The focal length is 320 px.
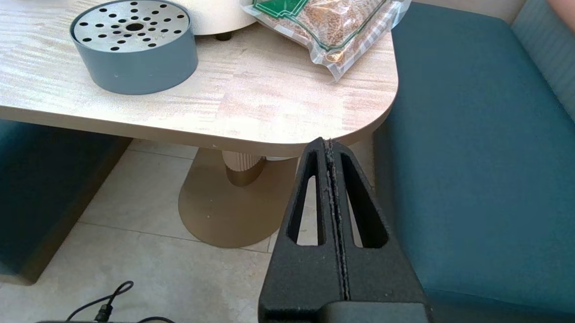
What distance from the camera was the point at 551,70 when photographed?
3.200 feet

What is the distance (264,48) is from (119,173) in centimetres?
91.3

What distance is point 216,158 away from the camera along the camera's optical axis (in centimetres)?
117.3

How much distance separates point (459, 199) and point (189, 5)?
57.7cm

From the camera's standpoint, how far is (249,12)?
0.379 metres

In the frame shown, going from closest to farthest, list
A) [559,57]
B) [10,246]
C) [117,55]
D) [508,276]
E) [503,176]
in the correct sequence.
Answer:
[117,55] < [508,276] < [503,176] < [10,246] < [559,57]

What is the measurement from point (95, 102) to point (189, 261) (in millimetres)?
687

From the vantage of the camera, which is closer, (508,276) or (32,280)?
(508,276)

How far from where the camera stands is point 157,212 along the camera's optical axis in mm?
1013

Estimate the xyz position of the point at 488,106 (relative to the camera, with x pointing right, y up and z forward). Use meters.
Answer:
(0.532, 0.146, 0.811)

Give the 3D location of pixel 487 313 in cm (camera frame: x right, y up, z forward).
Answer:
(35.7, -27.1, 54.2)

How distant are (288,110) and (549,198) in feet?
2.057

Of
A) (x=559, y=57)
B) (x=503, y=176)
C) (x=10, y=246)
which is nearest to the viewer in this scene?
(x=503, y=176)

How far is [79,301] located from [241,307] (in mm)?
430

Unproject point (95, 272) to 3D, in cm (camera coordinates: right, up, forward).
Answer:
(-53.7, -31.3, 88.9)

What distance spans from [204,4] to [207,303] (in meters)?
0.741

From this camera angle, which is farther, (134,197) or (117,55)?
(134,197)

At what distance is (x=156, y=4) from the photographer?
37.4 centimetres

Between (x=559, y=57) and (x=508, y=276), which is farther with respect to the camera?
(x=559, y=57)

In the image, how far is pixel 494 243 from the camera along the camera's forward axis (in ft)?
1.813

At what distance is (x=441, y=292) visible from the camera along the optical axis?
1.706 feet

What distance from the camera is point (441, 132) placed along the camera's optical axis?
739mm

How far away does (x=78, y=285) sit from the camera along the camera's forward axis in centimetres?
86.5
